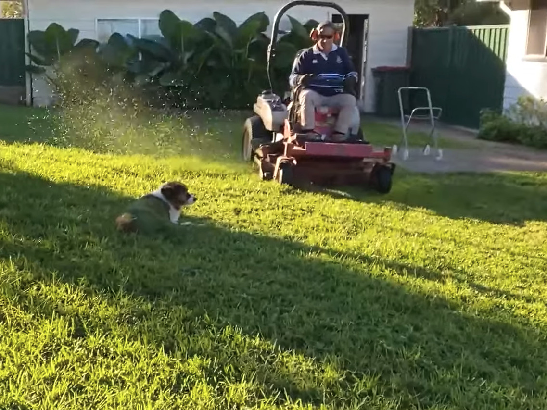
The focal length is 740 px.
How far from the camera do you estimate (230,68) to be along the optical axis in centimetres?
1463

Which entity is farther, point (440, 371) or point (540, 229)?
point (540, 229)

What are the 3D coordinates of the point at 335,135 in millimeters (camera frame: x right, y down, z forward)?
(602, -676, 7197)

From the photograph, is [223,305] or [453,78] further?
[453,78]

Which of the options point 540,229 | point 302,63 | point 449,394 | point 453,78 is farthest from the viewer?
point 453,78

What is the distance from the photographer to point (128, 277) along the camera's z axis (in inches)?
161

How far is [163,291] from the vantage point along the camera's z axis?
397 cm

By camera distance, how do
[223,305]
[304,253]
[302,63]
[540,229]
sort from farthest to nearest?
[302,63], [540,229], [304,253], [223,305]

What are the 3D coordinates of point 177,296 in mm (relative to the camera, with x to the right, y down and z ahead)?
(-503, 482, 3906)

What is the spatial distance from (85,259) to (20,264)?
372mm

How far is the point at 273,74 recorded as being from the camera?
48.0 ft

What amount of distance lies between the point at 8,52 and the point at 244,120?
5708 millimetres

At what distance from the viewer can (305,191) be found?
697 cm

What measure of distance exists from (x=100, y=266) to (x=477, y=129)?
10.6 m

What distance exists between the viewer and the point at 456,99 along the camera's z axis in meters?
14.5

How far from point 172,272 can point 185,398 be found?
4.67ft

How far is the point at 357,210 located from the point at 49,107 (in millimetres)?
9863

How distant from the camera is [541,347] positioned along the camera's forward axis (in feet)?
11.7

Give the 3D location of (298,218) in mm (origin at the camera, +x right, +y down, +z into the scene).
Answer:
(199, 109, 5791)

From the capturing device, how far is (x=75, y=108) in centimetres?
1218

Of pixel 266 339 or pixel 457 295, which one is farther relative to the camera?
pixel 457 295

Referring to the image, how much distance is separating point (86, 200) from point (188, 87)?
29.5 ft

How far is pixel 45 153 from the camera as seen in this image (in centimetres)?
821
